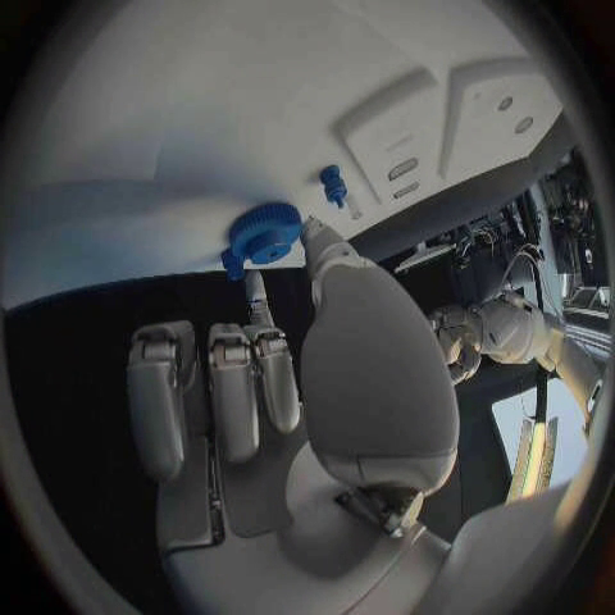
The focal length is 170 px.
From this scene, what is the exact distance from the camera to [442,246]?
3.573 feet

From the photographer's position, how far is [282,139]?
63 mm

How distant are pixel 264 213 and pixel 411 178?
0.394 ft

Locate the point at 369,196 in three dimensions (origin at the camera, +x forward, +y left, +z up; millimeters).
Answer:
(139, -60, 81)

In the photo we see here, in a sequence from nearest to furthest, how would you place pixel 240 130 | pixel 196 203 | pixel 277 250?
1. pixel 240 130
2. pixel 196 203
3. pixel 277 250

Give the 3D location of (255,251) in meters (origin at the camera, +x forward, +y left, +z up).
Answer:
(0.121, 0.035, 0.033)

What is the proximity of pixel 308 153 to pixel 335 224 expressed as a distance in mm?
107

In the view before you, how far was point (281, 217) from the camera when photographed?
0.11 meters

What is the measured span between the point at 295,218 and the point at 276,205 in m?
0.02

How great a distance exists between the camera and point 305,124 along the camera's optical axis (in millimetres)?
59

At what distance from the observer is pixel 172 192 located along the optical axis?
2.45 inches

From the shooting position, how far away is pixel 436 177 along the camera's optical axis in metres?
0.12

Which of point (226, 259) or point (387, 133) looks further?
point (226, 259)

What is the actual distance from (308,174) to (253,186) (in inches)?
1.32

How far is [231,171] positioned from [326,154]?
51mm

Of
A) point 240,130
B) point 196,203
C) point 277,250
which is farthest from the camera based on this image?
point 277,250

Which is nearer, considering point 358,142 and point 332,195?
point 358,142

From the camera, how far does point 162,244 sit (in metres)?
0.09

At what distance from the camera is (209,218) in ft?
0.31

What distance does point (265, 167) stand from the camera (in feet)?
0.25

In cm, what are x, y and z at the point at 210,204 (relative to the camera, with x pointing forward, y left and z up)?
(8.4, 5.3, 4.7)

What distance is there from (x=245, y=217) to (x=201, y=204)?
0.03 m
